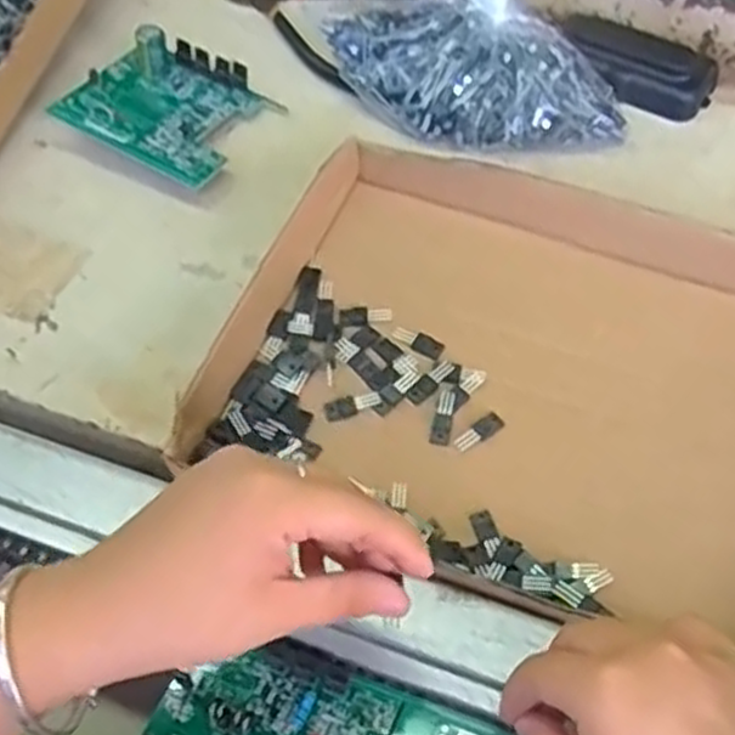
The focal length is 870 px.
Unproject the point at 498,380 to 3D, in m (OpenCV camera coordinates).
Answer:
(0.069, 0.007, 0.458)

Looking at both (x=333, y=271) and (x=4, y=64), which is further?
(x=4, y=64)

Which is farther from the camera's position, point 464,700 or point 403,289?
point 403,289

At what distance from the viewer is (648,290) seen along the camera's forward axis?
47.2cm

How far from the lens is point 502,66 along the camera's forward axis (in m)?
0.555

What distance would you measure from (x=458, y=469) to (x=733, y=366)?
0.159 meters

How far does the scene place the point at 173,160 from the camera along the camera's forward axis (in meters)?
0.556

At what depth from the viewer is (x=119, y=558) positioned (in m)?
0.292

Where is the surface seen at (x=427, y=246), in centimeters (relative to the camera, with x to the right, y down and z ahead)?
(3.4, -6.7, 49.7)

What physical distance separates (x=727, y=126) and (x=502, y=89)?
157 mm

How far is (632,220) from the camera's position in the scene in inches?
18.88

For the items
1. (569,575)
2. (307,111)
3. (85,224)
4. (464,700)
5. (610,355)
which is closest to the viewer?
(464,700)

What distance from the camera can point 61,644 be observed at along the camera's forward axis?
282 millimetres

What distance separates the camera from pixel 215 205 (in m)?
0.552

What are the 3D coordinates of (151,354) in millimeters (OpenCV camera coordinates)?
(-117, -6, 494)

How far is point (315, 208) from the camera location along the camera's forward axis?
49.8cm

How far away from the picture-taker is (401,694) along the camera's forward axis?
0.360m

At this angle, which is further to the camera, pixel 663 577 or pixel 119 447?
pixel 119 447

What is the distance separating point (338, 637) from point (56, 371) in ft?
0.757

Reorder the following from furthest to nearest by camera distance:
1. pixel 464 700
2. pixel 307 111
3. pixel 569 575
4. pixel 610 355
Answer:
1. pixel 307 111
2. pixel 610 355
3. pixel 569 575
4. pixel 464 700

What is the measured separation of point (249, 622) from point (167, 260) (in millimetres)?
295

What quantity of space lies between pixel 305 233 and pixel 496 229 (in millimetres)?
105

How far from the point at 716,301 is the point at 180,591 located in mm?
329
